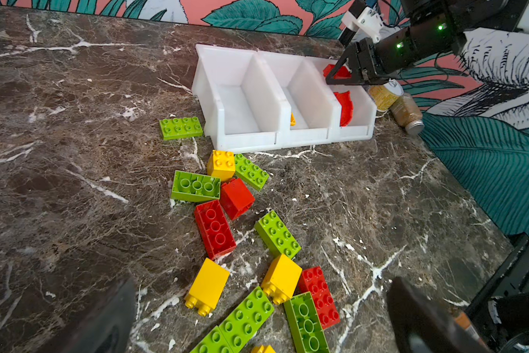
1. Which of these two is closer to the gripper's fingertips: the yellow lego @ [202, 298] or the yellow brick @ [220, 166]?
the yellow lego
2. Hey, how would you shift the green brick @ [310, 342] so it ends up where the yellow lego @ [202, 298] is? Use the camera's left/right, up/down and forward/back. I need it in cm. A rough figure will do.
12 cm to the left / 7 cm up / 3 cm back
